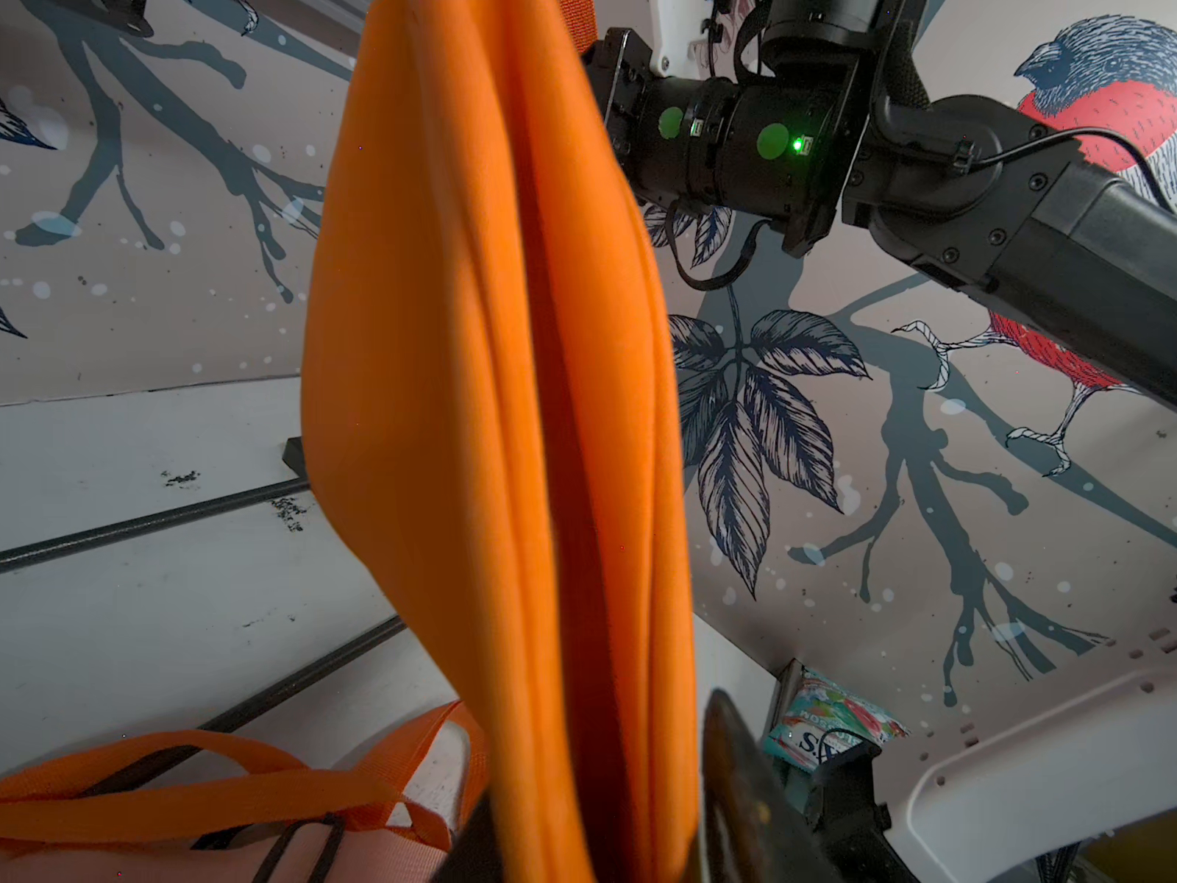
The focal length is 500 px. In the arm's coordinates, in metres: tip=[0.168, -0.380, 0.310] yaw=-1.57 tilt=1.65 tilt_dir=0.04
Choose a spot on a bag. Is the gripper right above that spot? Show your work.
Bag: at (64, 838)
Spot straight below the gripper: below the image
Error right in the image ≈ -0.168 m
Error up in the image ≈ 0.076 m
Image right, in the arm's axes = (cos(yaw), sin(yaw)) = (cos(-1.57), sin(-1.57)) = (0.001, -1.000)
Image up, in the arm's axes = (-sin(yaw), cos(yaw)) = (1.000, 0.001)
Move = error right × image right + error up × image up = -0.168 × (0.001, -1.000) + 0.076 × (1.000, 0.001) = (0.076, 0.168) m
Goal = tip + move = (0.168, -0.380) + (0.076, 0.168) = (0.244, -0.212) m
Distance to move = √(0.076² + 0.168²) = 0.184 m
Lined up (within 0.02 m)? 0.184 ≥ 0.02, so no
